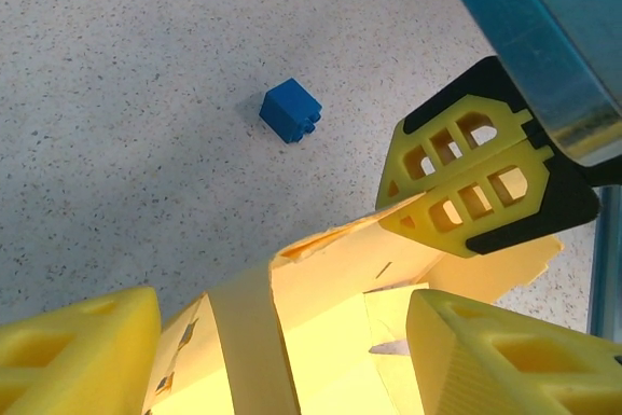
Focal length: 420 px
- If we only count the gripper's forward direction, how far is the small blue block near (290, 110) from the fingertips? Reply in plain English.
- Looking down the gripper's axis, the fingertips are behind the small blue block near (290, 110) by 25.7 centimetres.
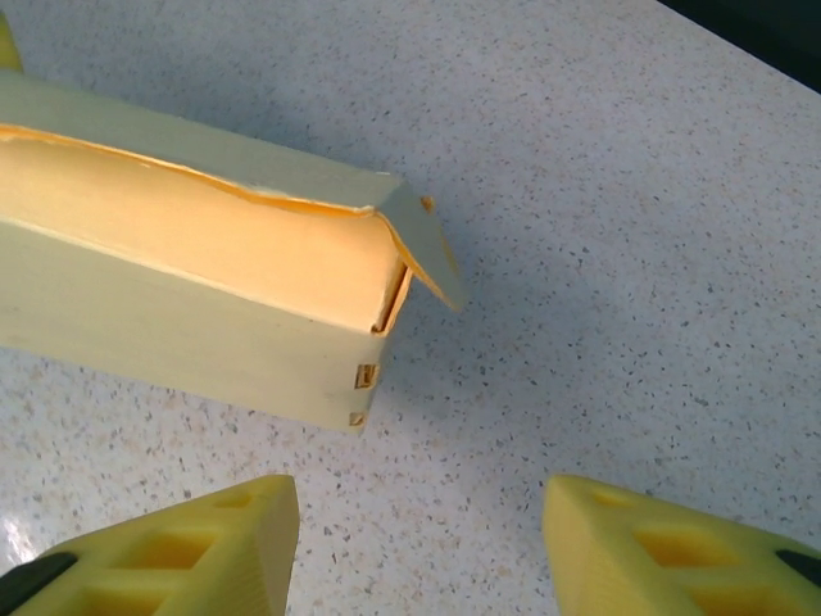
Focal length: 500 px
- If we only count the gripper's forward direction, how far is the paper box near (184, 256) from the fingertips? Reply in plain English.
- Looking down the gripper's axis, the fingertips are behind the paper box near (184, 256) by 3.0 centimetres.
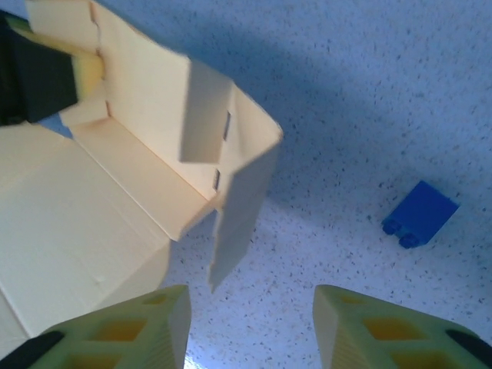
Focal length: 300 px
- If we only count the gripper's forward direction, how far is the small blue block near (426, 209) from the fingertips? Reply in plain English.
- Looking down the gripper's axis, the fingertips are behind the small blue block near (426, 209) by 12.5 centimetres.
